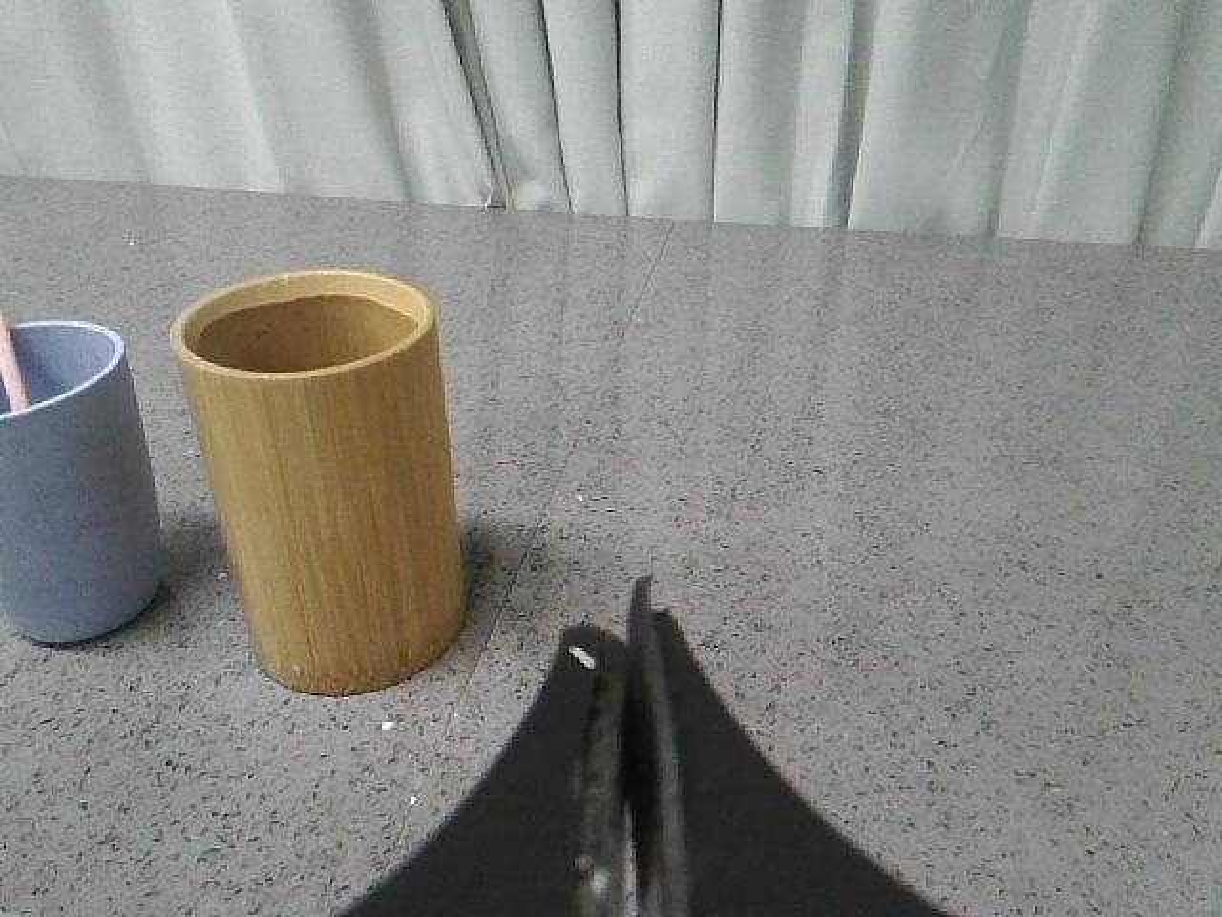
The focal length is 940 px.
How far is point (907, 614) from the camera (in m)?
0.372
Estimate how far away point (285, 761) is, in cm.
31.4
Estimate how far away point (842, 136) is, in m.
0.733
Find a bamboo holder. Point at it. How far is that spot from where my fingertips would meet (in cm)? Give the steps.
Where the fingertips would meet: pixel (629, 694), depth: about 11.7 cm
Bamboo holder: pixel (308, 476), depth: about 29.0 cm
Forward = object depth - fingertip depth = 29.0 - 11.7 = 17.3 cm
Right of the fingertips: about -9.4 cm
Down from the fingertips: about -2.0 cm
Straight-line distance = sqrt(forward^2 + right^2 + down^2) = sqrt(17.3^2 + (-9.4)^2 + (-2.0)^2) = 19.8 cm
